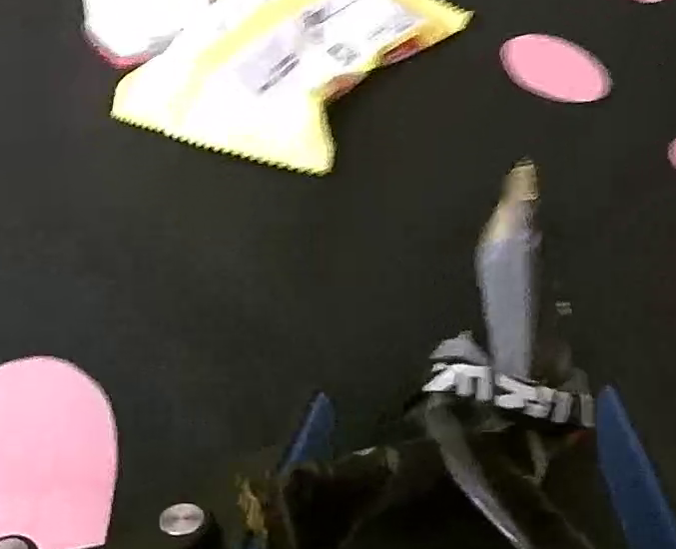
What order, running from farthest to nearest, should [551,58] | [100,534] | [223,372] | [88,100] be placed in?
[551,58] → [88,100] → [223,372] → [100,534]

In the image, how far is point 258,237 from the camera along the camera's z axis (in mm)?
165

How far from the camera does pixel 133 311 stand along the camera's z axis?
0.15 m

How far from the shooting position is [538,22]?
23.9 centimetres

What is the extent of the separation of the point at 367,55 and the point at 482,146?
0.05m

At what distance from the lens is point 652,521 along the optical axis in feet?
0.25

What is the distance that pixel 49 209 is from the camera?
0.17 metres

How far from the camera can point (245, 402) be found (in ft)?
0.45

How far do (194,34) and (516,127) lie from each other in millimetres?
112

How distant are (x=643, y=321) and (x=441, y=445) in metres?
0.08

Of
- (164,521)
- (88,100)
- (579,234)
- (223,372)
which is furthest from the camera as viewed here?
(88,100)

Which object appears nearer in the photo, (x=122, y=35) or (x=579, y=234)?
(x=579, y=234)

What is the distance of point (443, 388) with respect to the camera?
118mm

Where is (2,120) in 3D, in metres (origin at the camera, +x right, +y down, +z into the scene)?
(-0.123, -0.052, 0.192)

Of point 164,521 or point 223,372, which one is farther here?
point 223,372

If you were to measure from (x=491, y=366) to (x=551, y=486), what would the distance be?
0.03 metres

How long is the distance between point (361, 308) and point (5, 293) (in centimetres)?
9.9

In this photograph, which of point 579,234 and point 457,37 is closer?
point 579,234

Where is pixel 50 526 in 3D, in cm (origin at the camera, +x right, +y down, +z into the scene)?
(-6.6, 5.5, 11.7)

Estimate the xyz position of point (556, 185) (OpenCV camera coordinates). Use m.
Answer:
(0.067, -0.028, 0.180)

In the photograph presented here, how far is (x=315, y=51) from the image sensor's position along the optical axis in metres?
0.19

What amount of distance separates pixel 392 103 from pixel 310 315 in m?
0.09

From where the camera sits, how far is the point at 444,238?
16.6 cm
